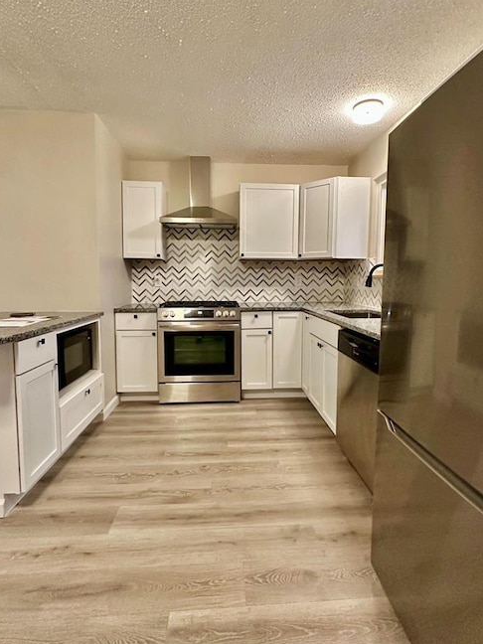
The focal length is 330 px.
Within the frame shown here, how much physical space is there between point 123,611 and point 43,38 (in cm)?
266

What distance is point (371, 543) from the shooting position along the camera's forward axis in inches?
55.1

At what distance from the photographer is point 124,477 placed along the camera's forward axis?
6.73 ft

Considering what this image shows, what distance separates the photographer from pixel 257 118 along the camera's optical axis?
2602 mm

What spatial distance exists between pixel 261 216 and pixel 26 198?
2.08m

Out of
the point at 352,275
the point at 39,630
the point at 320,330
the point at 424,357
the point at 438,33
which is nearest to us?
the point at 424,357

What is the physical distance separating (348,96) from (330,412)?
2270 millimetres

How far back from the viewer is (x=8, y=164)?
2.60 m

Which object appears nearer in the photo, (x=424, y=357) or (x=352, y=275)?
(x=424, y=357)

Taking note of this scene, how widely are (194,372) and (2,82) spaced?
2.58 metres

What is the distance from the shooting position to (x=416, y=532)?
1.04m

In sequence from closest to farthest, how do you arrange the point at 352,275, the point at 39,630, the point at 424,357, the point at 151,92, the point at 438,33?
the point at 424,357 < the point at 39,630 < the point at 438,33 < the point at 151,92 < the point at 352,275

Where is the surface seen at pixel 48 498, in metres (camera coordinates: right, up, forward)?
(-1.05, -0.95, 1.87)

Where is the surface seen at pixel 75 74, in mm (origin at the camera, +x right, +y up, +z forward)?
(-1045, 1565, 2038)

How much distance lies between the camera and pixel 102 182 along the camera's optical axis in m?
2.77

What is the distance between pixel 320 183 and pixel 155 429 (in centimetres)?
272

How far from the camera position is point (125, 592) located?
1.31 meters

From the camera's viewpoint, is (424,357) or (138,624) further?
(138,624)

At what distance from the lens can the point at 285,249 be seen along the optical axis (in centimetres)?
349

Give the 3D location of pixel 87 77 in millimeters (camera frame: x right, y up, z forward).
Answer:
(-977, 1568, 2066)

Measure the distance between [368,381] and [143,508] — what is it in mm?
1368

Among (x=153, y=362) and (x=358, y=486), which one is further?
(x=153, y=362)

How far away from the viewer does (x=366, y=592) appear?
4.27 ft
